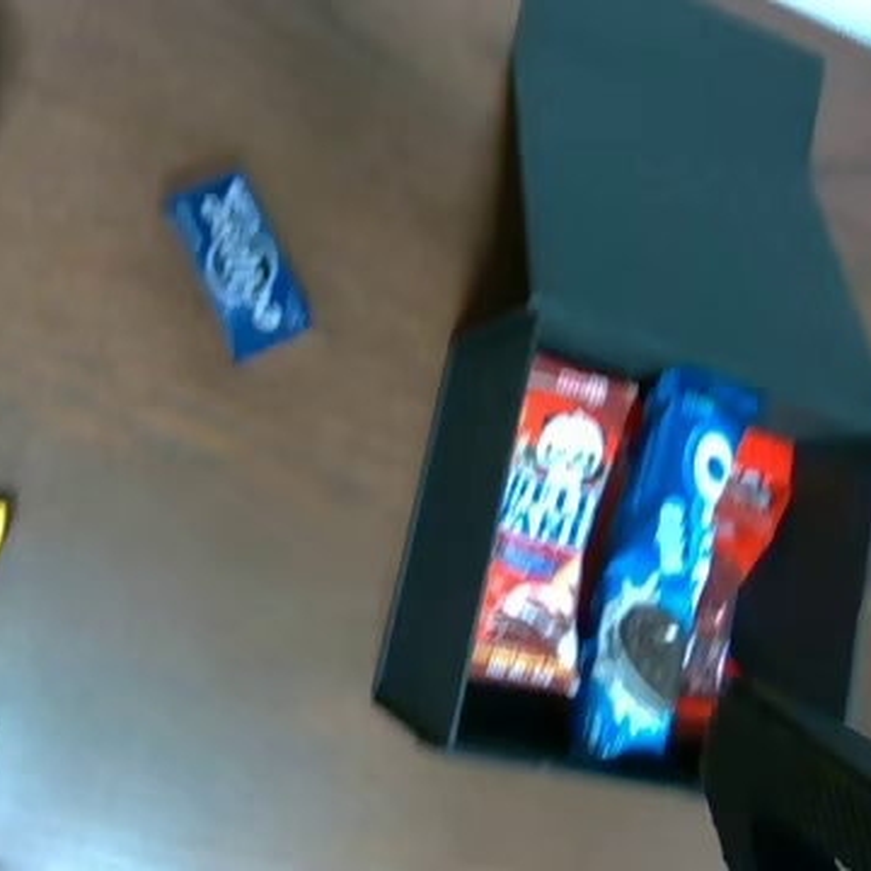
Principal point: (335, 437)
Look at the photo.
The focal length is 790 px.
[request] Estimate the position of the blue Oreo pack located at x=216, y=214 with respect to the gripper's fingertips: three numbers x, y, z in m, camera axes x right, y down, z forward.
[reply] [-0.052, -0.131, 0.246]
